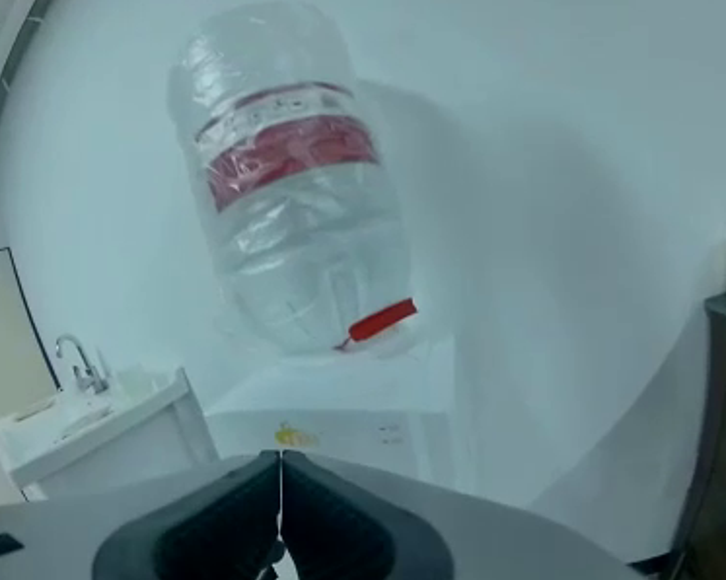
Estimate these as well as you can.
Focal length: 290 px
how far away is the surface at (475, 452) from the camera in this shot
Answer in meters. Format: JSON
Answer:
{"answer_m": 0.518}
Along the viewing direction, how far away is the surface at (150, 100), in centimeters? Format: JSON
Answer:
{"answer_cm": 55.6}
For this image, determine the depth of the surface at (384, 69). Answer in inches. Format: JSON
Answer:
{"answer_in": 17.4}
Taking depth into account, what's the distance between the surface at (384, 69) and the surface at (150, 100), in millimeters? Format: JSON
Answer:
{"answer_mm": 593}
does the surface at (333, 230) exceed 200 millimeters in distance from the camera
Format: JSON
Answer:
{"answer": true}
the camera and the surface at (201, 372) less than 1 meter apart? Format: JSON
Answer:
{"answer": true}
